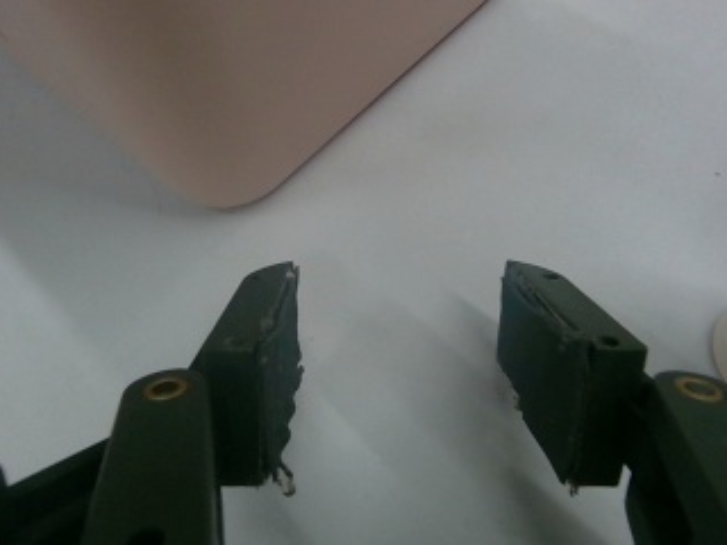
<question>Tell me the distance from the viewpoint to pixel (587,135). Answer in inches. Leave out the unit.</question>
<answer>5.6</answer>
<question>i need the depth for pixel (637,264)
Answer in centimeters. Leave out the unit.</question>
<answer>12.2</answer>
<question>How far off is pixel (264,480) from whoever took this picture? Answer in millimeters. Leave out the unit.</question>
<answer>73</answer>
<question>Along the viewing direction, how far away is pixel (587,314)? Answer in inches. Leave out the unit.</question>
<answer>3.0</answer>
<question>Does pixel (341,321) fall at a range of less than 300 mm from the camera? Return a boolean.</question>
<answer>True</answer>
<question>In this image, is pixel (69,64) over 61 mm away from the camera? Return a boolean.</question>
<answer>True</answer>
